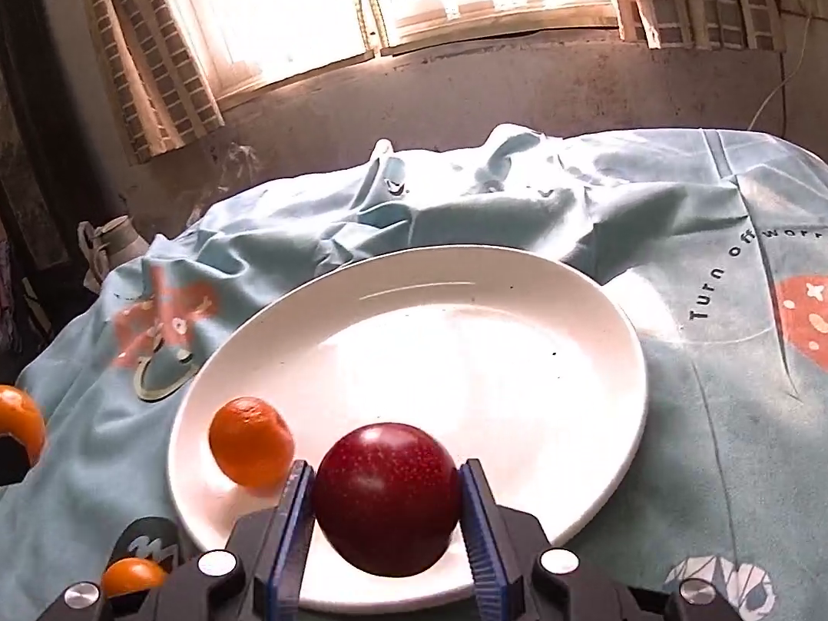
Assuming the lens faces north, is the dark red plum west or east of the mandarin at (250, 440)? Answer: East
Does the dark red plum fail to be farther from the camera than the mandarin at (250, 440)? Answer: Yes
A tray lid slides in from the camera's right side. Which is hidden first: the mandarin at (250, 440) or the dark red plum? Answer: The dark red plum
